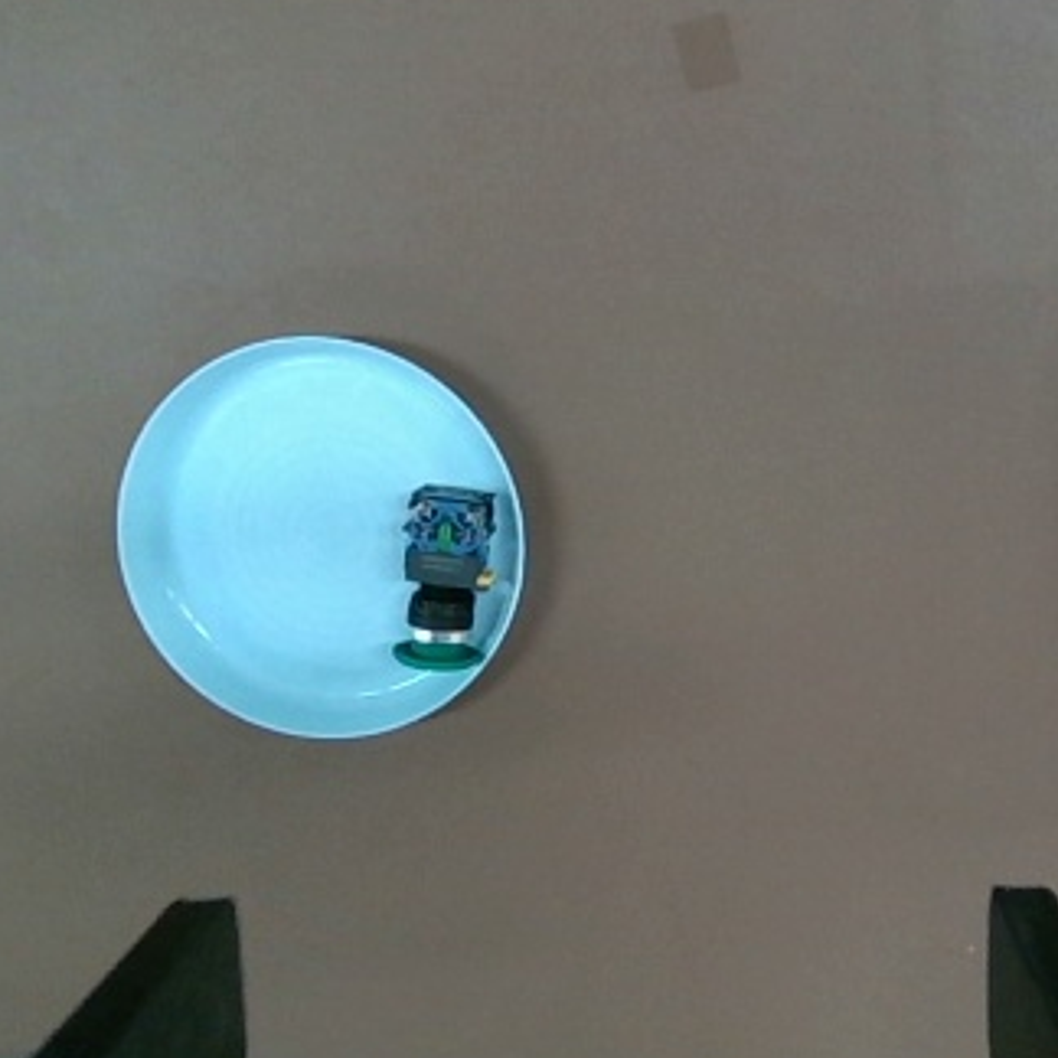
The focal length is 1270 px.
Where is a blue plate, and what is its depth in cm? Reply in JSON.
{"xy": [275, 471], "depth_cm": 57.6}
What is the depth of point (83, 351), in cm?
57.5
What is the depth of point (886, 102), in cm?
54.5
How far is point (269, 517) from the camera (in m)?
0.579
